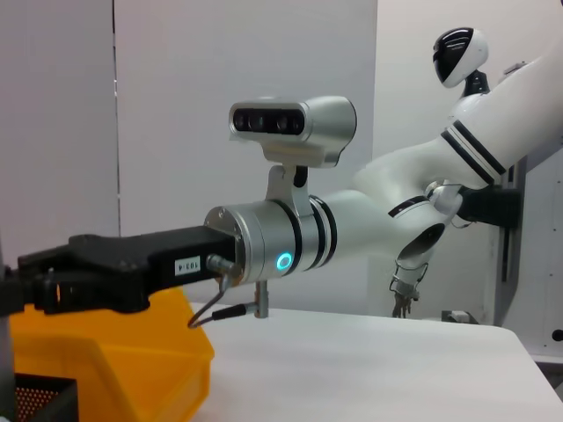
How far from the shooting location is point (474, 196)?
187.8 cm

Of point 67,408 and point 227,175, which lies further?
point 227,175

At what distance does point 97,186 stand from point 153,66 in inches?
8.03

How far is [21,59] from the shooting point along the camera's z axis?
632 millimetres

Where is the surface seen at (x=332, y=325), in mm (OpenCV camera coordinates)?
(77, 154, 734)

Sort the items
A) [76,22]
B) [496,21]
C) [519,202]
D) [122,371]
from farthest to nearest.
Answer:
[496,21] > [519,202] > [76,22] > [122,371]

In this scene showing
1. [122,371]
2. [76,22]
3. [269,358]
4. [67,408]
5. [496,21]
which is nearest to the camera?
[67,408]

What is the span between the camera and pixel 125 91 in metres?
0.843

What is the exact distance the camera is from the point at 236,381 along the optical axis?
56.4 centimetres

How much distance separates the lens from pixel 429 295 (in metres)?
2.456

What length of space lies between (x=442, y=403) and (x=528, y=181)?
5.054ft

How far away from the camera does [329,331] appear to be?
714 millimetres

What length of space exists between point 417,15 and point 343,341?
7.043 feet

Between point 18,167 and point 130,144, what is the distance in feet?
0.773

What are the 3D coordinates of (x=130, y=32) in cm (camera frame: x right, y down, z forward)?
(-22.2, -27.8, 82.7)

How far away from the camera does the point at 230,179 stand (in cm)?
83.1

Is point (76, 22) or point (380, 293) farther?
point (380, 293)

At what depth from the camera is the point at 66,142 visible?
729mm

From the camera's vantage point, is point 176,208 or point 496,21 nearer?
point 176,208

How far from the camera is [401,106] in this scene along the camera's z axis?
2518 millimetres

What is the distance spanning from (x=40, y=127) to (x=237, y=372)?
0.386 metres

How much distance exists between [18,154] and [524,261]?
173.7cm

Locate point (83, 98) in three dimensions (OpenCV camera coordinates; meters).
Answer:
(-0.272, -0.163, 0.764)
